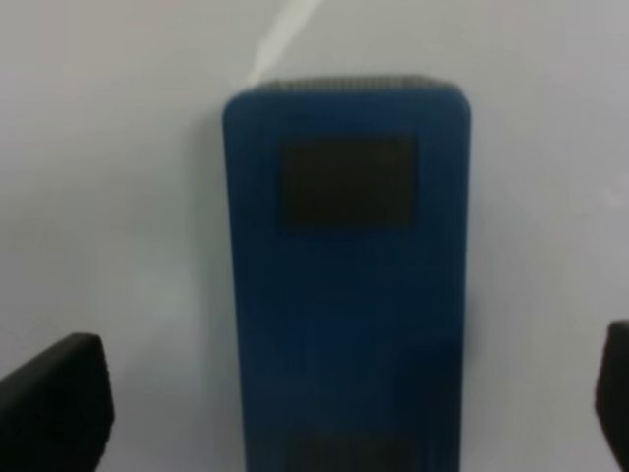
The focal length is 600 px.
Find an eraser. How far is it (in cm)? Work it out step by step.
Position in the image: (346, 285)
Endpoints: (233, 274), (464, 274)
Span in pixels = 464 - 233 = 231 px
Real span: about 5.0 cm
Depth = focal length * real span / span in pixels = 600 * 5.0 / 231 = 13.0 cm
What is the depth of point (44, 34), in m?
0.14
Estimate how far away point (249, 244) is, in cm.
12.9
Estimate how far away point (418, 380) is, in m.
0.13
